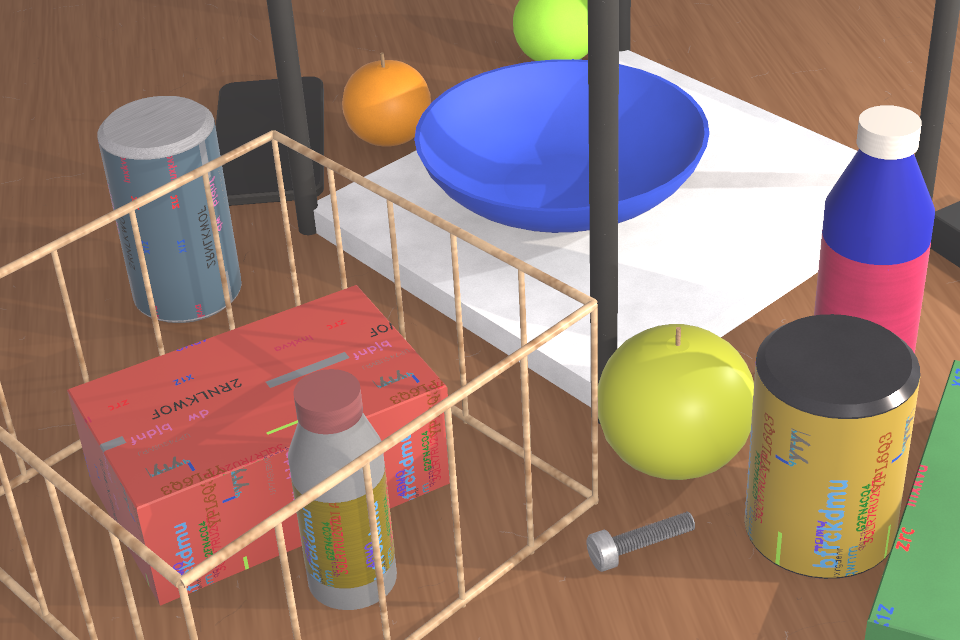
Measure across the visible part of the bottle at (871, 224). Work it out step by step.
Actual span ≈ 5.4 cm
Edge pixels: (823, 218), (931, 233)
Apparent span = √((931 − 823)² + (233 − 218)²) = 109 px
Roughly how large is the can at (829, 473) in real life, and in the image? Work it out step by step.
Actual span ≈ 12.6 cm
Edge pixels: (822, 578), (841, 315)
Apparent span = √((841 − 822)² + (578 − 315)²) = 264 px
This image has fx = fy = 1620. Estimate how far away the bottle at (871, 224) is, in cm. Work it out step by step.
Depth = focal length × actual span / apparent span = 1620 × 5.4 / 109 = 80.3 cm
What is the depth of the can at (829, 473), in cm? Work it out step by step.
Depth = focal length × actual span / apparent span = 1620 × 12.6 / 264 = 77.3 cm
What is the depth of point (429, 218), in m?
0.816
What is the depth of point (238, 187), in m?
1.073
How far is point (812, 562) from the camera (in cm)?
77.2
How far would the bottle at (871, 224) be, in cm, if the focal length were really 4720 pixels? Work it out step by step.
Depth = focal length × actual span / apparent span = 4720 × 5.4 / 109 = 233.8 cm
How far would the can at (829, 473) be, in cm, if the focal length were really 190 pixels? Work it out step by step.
Depth = focal length × actual span / apparent span = 190 × 12.6 / 264 = 9.1 cm
